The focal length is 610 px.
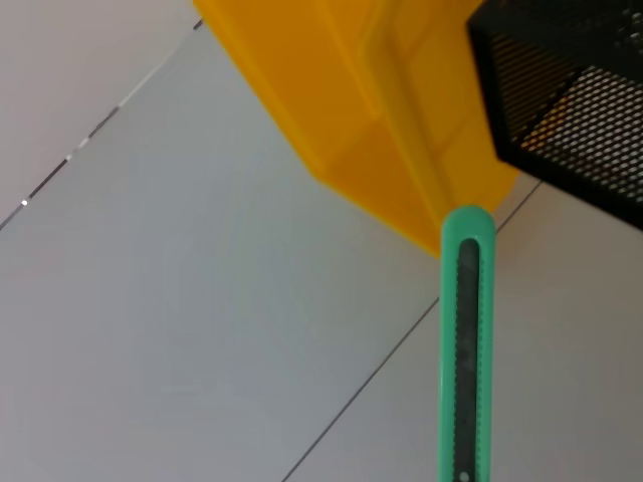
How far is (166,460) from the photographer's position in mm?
433

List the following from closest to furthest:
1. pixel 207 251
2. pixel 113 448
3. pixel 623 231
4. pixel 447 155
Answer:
pixel 447 155
pixel 623 231
pixel 113 448
pixel 207 251

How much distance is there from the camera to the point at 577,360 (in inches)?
14.32

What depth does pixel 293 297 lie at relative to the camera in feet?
1.492

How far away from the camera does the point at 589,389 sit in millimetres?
355

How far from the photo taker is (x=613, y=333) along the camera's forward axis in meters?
0.363

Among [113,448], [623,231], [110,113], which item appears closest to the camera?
[623,231]

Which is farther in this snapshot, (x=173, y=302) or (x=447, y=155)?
(x=173, y=302)

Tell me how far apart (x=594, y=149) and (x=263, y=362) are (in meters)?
0.286

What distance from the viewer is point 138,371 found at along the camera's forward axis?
476 millimetres

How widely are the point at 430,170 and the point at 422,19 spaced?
0.073 meters

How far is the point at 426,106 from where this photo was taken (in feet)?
0.871

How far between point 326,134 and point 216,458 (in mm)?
233

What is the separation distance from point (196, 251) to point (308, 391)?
0.533 ft

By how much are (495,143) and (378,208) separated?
175mm

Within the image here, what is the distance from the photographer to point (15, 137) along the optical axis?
1.915 feet

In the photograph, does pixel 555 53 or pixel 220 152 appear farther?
pixel 220 152

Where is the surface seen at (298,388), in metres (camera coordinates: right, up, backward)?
(-0.011, -0.100, -0.420)

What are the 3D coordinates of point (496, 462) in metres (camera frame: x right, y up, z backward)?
(0.105, -0.127, -0.356)

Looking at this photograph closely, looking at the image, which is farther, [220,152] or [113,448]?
[220,152]

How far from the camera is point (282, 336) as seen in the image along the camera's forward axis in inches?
17.44

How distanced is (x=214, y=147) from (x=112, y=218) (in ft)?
0.379

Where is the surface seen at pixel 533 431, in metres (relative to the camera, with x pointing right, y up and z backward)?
(0.126, -0.109, -0.356)
